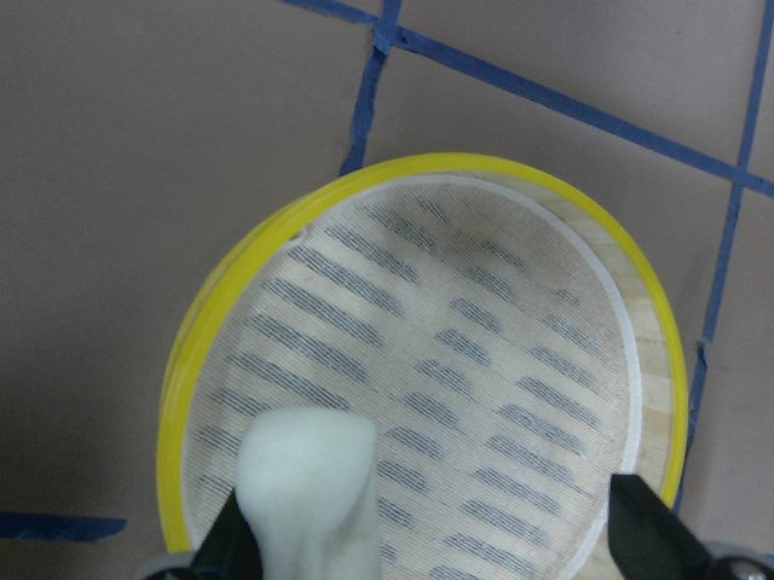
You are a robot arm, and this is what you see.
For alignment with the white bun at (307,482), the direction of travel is left.
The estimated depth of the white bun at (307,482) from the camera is 5.5 inches.
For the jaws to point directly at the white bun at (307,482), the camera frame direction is up.
